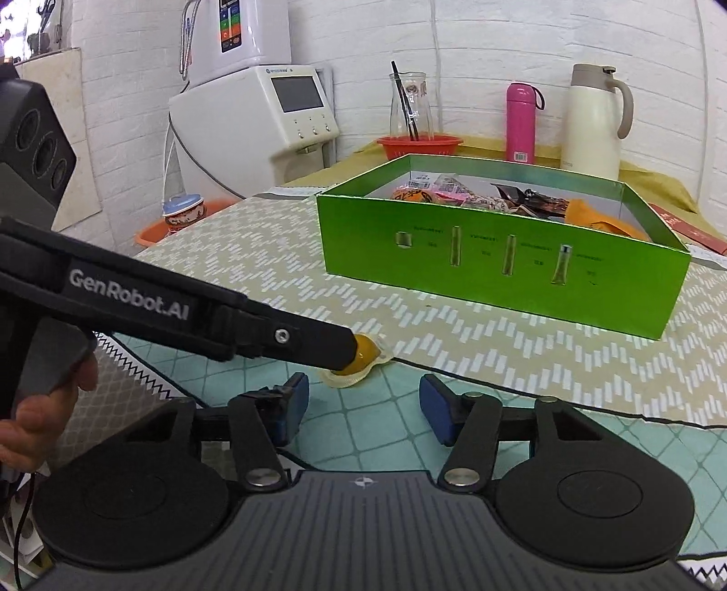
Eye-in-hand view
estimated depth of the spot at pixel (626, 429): 5.0 inches
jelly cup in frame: Y
